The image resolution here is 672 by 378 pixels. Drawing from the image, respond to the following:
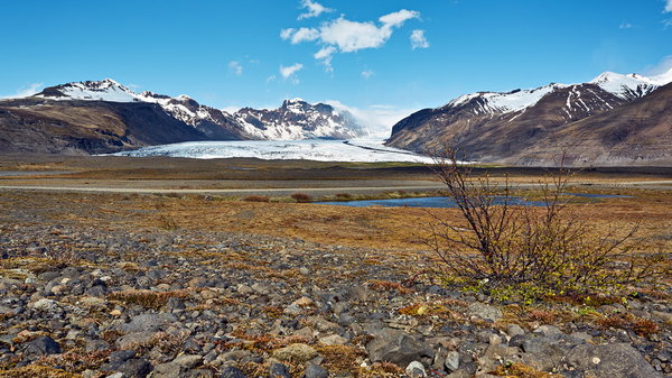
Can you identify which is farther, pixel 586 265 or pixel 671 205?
pixel 671 205

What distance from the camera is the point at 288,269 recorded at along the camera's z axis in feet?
43.3

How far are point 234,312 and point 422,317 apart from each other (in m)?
3.78

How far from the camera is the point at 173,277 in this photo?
35.9ft

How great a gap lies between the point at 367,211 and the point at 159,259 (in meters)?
32.2

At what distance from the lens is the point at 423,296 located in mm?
9883

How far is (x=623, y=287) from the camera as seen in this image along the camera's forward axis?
32.8 ft

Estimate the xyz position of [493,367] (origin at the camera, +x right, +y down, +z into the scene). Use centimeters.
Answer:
(230, 260, 597)

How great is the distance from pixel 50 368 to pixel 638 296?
1209 cm

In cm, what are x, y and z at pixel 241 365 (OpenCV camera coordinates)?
(-135, 251, 583)

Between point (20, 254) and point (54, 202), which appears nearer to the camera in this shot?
point (20, 254)

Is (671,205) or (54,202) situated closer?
(54,202)

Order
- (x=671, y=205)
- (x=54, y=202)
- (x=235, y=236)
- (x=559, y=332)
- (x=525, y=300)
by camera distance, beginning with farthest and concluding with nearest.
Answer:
(x=671, y=205), (x=54, y=202), (x=235, y=236), (x=525, y=300), (x=559, y=332)

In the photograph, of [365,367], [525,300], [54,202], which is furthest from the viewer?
[54,202]

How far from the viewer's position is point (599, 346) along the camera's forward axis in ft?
19.9

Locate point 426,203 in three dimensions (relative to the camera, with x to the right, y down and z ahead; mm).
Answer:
(13887, 2243, 62938)

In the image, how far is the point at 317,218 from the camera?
37875 millimetres

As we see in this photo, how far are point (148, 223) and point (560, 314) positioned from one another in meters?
25.9

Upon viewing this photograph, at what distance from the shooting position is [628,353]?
578 cm

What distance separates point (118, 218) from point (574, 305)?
29.8 metres

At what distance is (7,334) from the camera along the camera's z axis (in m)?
6.22

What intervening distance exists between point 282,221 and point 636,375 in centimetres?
3005

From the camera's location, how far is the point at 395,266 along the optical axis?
48.8 ft
